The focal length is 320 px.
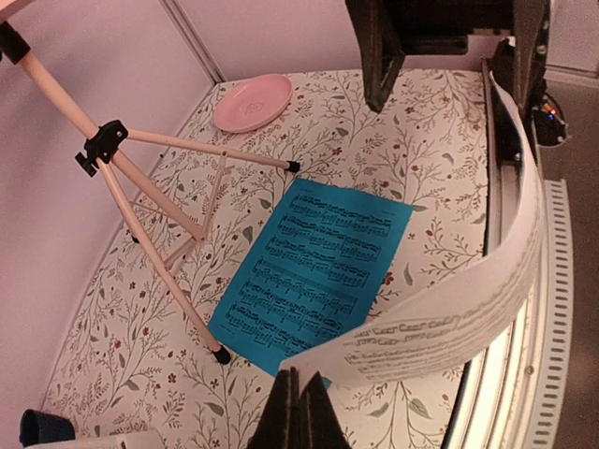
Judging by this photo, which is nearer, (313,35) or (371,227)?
(371,227)

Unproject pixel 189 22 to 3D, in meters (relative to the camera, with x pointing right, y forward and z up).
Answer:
(-0.296, 0.731, 0.546)

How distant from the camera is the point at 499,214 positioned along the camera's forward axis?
1.261 feet

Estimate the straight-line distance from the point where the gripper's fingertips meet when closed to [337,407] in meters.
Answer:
0.296

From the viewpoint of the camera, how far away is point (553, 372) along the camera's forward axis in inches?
10.08

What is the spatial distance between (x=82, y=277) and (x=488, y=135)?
0.861 meters

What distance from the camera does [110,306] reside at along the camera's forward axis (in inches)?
21.29

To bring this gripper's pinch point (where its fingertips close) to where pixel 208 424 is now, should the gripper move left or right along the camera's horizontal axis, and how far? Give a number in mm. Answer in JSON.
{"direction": "left", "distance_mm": 122}

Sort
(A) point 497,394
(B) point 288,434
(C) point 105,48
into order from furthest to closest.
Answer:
(C) point 105,48, (A) point 497,394, (B) point 288,434

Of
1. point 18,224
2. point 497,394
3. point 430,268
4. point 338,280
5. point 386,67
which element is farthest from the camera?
point 18,224

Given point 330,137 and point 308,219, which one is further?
point 330,137

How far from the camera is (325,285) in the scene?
1.391 feet

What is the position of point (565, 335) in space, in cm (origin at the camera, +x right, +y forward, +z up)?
(32.1, 27.0, -13.7)

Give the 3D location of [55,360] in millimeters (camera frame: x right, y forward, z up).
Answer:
(-533, 518, -309)

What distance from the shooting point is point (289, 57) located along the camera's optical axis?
753 millimetres

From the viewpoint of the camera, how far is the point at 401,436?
11.41 inches

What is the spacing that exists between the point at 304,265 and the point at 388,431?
0.252m

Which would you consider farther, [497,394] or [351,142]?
[351,142]

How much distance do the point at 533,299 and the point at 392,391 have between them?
20.6 cm

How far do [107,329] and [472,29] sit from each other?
68.3 cm

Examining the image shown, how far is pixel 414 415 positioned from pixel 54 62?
85.2cm

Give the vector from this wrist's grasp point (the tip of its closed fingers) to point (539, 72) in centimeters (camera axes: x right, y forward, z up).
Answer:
(14.9, 4.9, 14.3)

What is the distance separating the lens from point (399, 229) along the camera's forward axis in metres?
0.430

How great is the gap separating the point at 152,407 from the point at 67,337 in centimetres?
31.0

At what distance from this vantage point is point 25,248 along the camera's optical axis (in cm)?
47.6

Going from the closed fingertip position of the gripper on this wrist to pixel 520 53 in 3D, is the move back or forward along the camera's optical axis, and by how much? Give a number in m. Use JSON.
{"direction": "forward", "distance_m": 0.023}

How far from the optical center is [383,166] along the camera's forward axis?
495 millimetres
